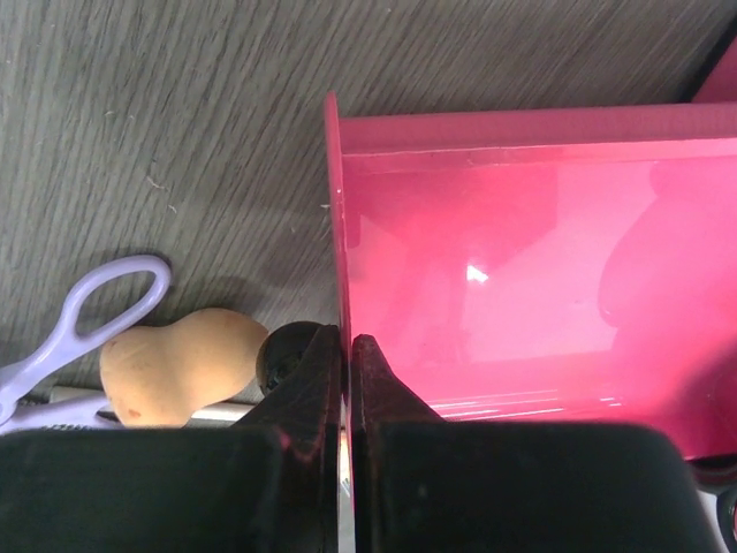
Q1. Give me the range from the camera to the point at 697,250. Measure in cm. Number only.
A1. 18.8

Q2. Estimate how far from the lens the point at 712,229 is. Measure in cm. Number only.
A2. 18.3

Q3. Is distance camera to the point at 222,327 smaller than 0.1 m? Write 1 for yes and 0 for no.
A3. 0

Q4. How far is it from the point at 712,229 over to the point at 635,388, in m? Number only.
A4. 0.091

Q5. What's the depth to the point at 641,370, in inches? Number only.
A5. 9.1

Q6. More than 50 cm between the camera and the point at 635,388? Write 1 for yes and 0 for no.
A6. 0

